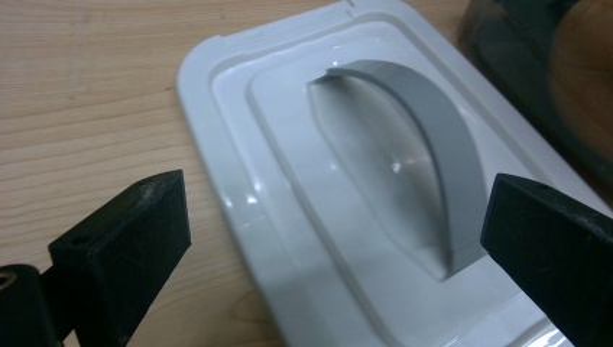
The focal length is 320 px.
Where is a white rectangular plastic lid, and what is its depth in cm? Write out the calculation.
Position in the image: (347, 180)
Opposite edges: (208, 173), (576, 173)
Apparent size = 576 - 208 = 368 px
Actual size ≈ 20.5 cm
Depth = focal length · actual size / apparent size = 320 · 20.5 / 368 = 17.8 cm
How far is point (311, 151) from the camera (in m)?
0.176
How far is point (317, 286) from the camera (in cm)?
14.6
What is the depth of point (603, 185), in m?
0.175
